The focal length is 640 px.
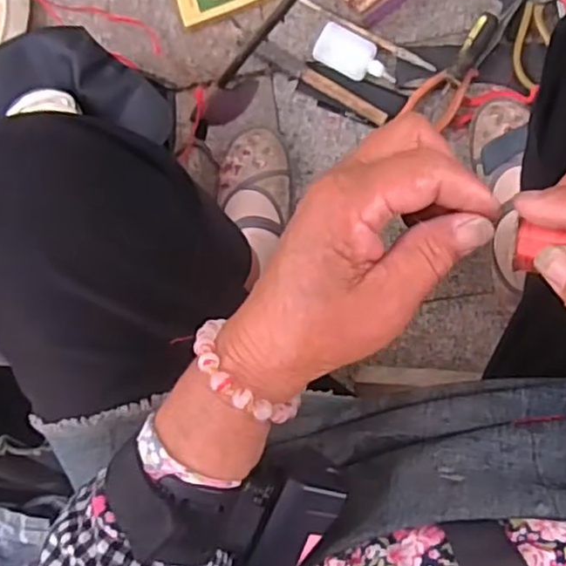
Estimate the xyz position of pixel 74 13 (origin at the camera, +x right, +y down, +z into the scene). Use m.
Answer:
(-0.229, -0.309, 0.792)

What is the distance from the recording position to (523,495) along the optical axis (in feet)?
0.890

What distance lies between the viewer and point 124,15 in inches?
30.67

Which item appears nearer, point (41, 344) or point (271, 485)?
point (271, 485)

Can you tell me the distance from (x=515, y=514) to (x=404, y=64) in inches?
21.49

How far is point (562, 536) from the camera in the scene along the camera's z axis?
25.1 cm

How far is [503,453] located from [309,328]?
12.6 centimetres

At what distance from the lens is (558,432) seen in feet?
0.939

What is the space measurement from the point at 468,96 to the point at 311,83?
173 mm

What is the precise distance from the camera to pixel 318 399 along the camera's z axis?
0.326 meters

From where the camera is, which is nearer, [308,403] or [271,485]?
[271,485]

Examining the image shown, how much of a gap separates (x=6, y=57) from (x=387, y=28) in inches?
15.28

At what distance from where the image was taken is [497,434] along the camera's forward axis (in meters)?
0.293

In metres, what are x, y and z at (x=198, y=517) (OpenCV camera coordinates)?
(-0.030, 0.092, 0.259)

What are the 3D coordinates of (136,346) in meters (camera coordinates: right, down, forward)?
(-0.070, 0.032, 0.339)

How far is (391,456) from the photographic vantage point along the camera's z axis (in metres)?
0.307

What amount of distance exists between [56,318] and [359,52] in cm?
49.1

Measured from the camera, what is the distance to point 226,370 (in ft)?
0.834

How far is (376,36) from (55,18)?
0.360m

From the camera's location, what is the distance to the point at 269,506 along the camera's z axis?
11.15 inches
